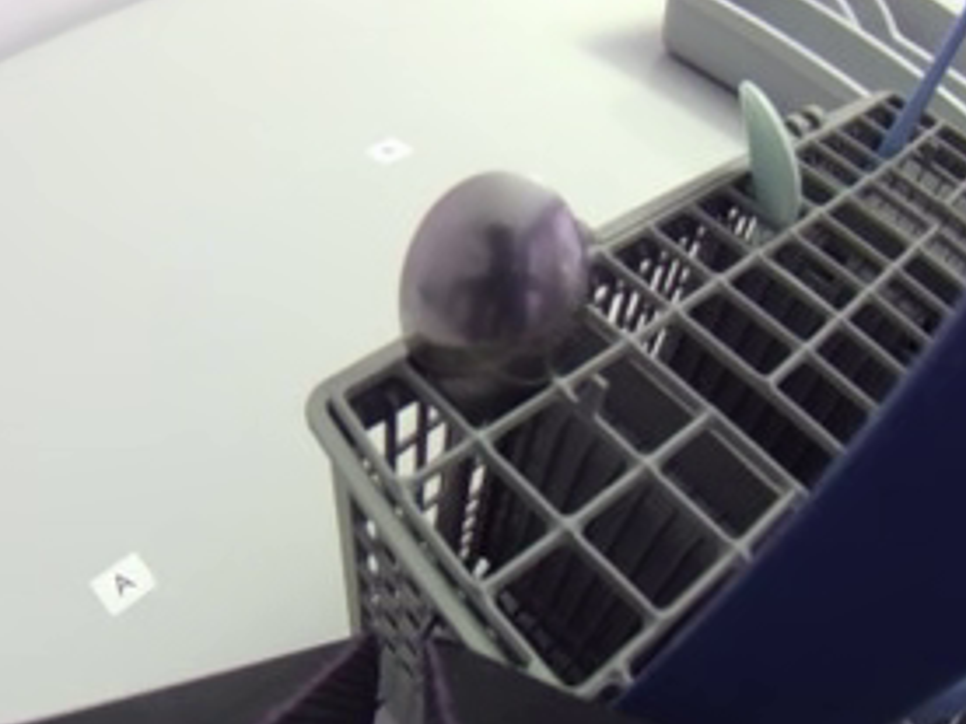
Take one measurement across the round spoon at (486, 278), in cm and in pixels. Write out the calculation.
Actual span ≈ 3.1 cm
Opposite edges: (413, 230), (568, 333)
Span in the image = √((568 - 413)² + (333 - 230)²) = 186 px
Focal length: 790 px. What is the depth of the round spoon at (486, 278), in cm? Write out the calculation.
Distance from the camera = focal length · actual span / span in the image = 790 · 3.1 / 186 = 13.2 cm
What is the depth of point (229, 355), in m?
0.28
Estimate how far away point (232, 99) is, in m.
0.38
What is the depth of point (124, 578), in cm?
22.6
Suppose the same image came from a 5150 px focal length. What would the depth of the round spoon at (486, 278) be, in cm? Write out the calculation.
Distance from the camera = focal length · actual span / span in the image = 5150 · 3.1 / 186 = 85.8 cm
